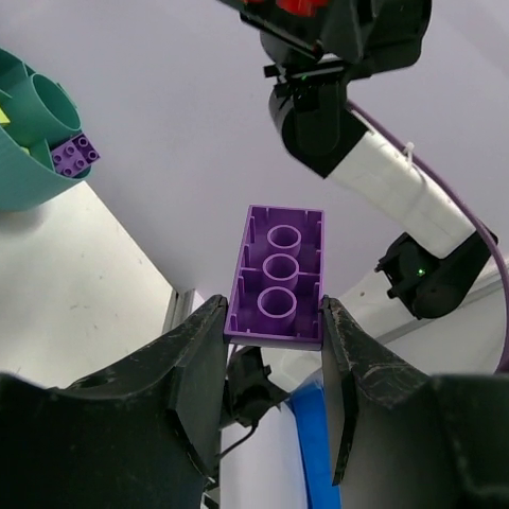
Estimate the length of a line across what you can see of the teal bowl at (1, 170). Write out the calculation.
Physical span ≈ 15.0 cm
Edges: (28, 67), (28, 208)
Span in the image = 208 - 67 = 141 px
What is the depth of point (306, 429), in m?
0.90
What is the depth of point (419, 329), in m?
0.94
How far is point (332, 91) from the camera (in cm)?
30.5
